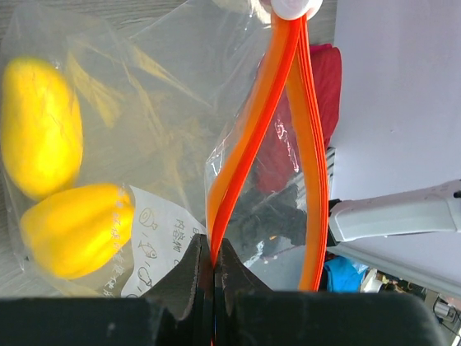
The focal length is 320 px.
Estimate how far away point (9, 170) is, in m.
0.249
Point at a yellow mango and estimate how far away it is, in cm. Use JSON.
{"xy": [41, 129], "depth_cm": 23.7}
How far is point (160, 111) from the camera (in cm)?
38.8
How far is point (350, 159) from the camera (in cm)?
83.7
